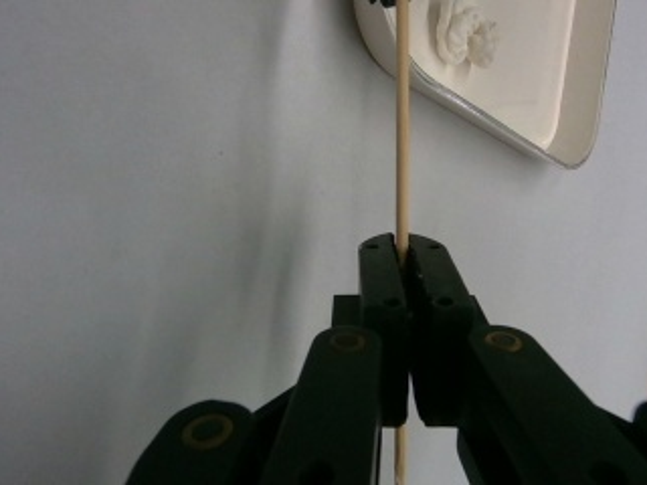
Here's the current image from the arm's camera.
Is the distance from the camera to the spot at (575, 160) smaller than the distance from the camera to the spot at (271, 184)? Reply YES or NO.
NO

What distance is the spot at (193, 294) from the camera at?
approximately 0.109 m

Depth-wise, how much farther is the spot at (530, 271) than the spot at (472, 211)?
approximately 0.032 m

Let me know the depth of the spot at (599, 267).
approximately 0.259 m

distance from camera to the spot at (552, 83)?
approximately 0.204 m

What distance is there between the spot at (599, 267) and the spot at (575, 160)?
approximately 0.103 m

